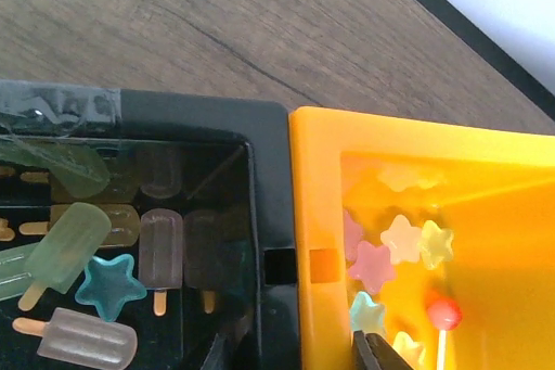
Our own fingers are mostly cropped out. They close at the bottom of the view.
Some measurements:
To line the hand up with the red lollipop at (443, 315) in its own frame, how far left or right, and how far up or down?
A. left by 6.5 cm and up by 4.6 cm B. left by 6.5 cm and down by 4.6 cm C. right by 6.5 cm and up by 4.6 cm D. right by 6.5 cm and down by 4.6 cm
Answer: D.
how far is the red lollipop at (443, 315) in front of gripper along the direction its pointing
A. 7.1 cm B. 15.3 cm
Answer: A.
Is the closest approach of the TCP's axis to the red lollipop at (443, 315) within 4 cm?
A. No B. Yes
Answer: A.
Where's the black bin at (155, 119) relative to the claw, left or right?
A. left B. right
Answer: A.
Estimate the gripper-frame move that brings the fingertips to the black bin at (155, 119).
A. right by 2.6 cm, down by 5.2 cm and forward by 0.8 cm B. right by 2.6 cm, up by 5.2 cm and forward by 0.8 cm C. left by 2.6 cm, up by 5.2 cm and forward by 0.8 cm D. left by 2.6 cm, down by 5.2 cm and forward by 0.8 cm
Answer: C.
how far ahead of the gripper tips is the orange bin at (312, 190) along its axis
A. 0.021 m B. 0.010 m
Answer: B.
